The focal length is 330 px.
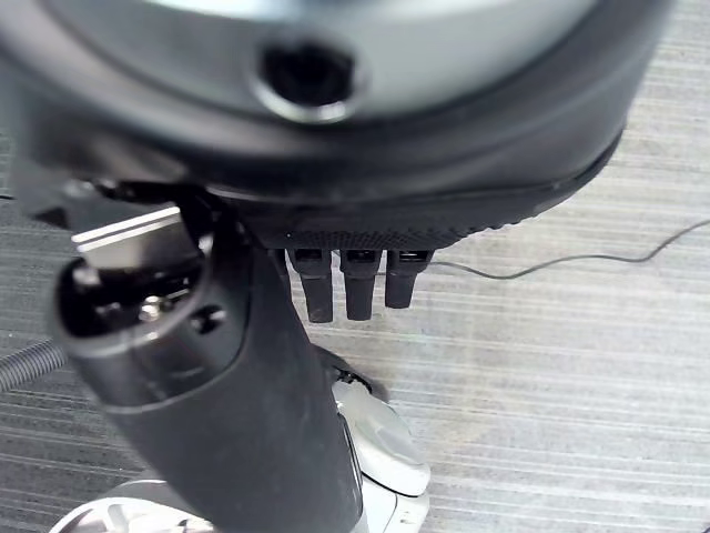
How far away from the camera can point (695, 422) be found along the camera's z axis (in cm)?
58.3

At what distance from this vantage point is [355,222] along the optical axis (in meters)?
0.08

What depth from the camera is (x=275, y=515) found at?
0.08m

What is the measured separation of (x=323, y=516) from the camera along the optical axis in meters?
0.09

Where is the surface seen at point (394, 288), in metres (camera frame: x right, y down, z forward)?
(0.021, 0.005, 0.170)

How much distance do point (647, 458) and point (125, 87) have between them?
2.766ft

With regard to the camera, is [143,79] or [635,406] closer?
[143,79]

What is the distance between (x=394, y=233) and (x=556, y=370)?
2.179 feet

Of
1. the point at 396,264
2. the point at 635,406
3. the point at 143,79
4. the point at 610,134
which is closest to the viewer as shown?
the point at 143,79

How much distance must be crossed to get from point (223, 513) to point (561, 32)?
0.10m

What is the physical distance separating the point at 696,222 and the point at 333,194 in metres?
0.87

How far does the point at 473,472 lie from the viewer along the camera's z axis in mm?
600

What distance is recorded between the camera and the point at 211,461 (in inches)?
2.39

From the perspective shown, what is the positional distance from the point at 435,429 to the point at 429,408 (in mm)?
39

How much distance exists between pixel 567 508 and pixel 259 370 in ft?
2.48

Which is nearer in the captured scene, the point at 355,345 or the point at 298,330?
the point at 298,330

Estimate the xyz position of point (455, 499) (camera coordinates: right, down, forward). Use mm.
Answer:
(184, 398, 600)

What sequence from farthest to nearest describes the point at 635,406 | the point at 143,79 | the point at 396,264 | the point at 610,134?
the point at 635,406
the point at 396,264
the point at 610,134
the point at 143,79

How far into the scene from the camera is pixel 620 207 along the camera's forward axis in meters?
0.64

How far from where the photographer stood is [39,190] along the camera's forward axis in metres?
0.05

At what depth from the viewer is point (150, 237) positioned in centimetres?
5.1

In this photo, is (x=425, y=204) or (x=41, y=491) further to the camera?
(x=41, y=491)

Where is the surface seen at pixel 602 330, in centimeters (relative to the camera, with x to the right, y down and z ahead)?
(46.2, 9.7, 61.5)
